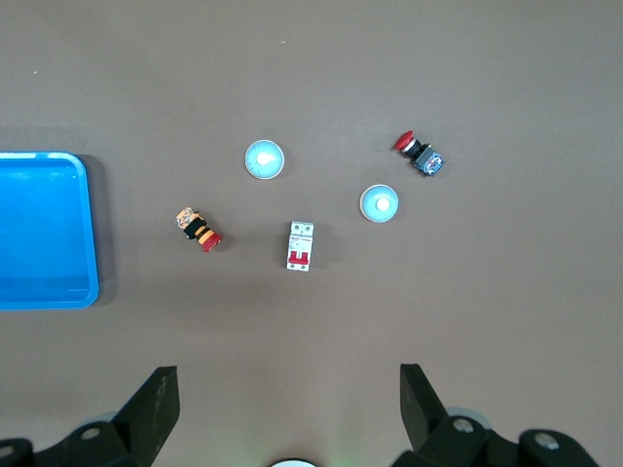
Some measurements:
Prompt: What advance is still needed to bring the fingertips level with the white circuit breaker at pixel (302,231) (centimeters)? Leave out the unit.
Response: 44.6

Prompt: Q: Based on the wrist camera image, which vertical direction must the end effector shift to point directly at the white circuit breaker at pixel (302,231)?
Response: up

